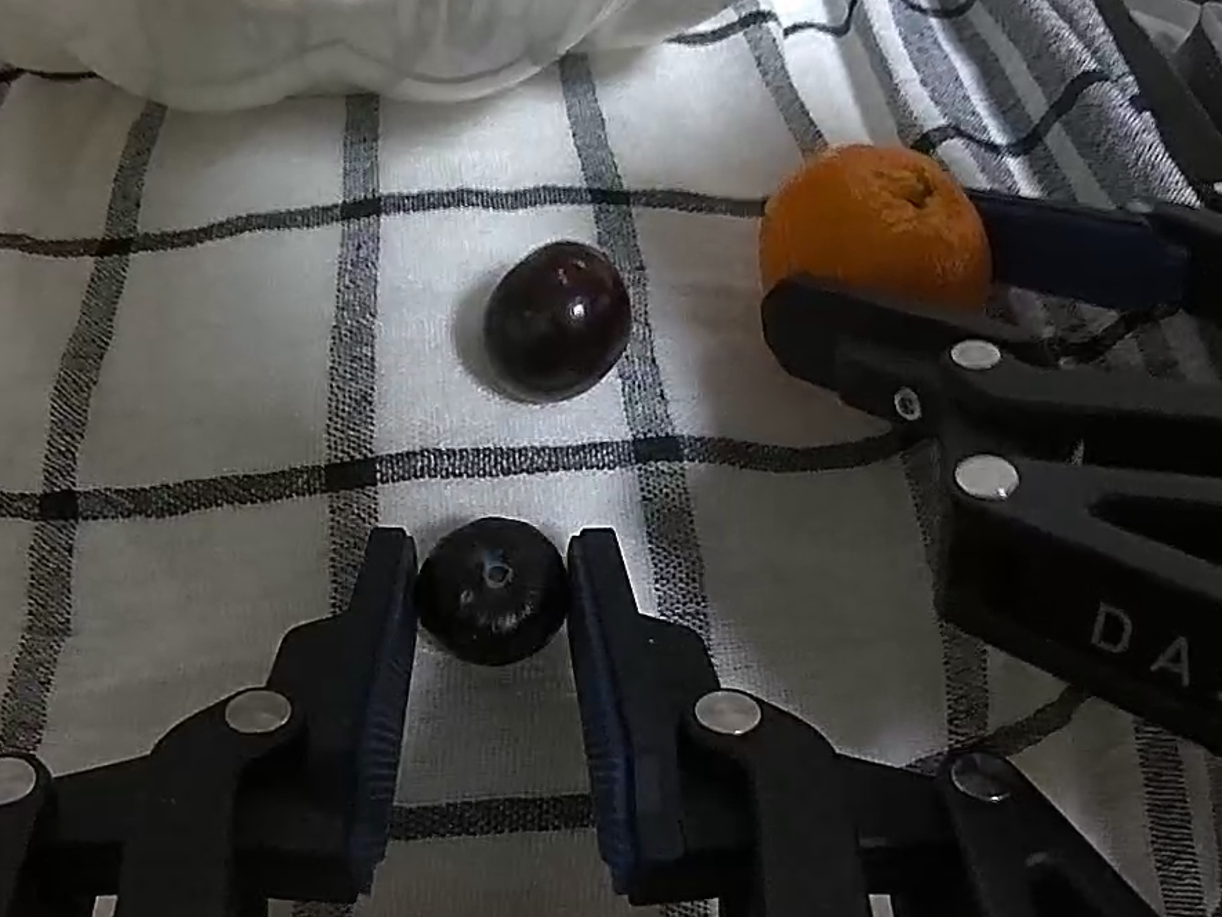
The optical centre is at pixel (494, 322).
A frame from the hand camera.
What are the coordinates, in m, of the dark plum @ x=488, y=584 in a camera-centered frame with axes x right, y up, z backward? [0.000, -0.034, -0.115]
